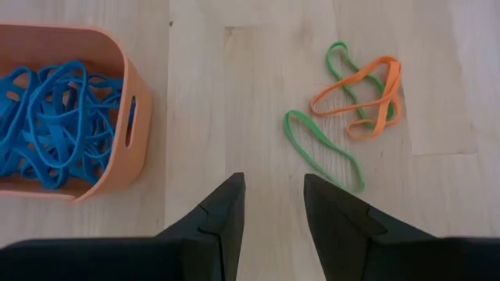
[request] In the tool frame, what's the up-or-down component of the offset to the orange basket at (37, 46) from the tool axis, in mm?
[reply] Up by 56 millimetres.
[request] Which way must you shift to be aligned with the orange basket: left or right?
[reply] Left.
[request] What is the depth gap between the gripper fingertips and the orange basket, along the approach direction only, in mm?
[reply] Roughly 83 millimetres.
